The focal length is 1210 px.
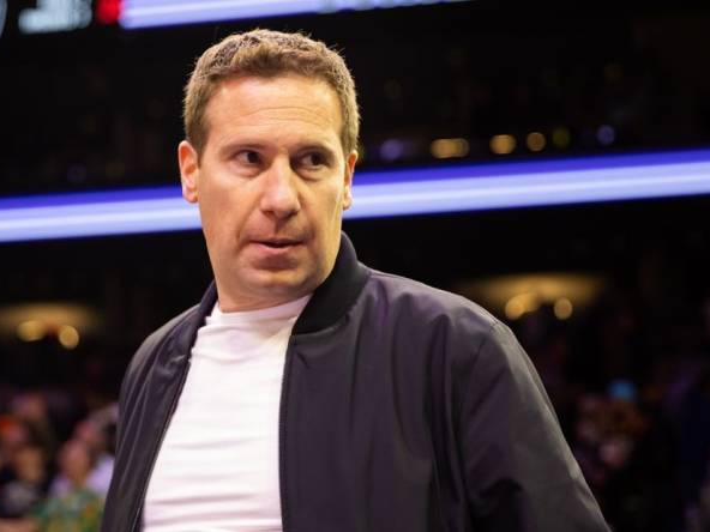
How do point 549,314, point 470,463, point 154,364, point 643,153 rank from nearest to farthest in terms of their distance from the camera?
point 470,463, point 154,364, point 643,153, point 549,314

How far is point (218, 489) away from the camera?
1.67 m

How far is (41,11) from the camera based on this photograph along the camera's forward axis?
738 cm

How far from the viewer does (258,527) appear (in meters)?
1.62

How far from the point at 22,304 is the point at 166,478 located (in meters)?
10.8

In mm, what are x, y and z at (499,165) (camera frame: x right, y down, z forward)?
(843, -584, 7066)

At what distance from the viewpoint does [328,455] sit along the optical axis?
1607 mm

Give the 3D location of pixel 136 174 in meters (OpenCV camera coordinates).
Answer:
(-1.36, -0.57, 7.58)

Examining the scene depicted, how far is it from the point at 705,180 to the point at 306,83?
5.48m

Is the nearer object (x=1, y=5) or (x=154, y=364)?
(x=154, y=364)

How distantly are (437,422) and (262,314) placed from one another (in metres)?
0.34

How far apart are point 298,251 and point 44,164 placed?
840 cm

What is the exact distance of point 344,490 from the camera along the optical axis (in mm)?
1570

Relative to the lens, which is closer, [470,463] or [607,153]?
[470,463]

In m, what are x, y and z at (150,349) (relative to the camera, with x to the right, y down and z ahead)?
(-0.34, 0.14, 2.01)

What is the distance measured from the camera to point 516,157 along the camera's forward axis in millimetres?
7038

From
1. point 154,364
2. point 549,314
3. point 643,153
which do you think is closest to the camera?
point 154,364

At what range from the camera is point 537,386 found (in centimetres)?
164

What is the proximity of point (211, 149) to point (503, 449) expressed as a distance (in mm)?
620

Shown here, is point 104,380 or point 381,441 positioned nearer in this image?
point 381,441

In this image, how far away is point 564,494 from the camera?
1514 millimetres

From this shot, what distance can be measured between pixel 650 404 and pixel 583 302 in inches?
142

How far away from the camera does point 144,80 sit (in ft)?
34.0
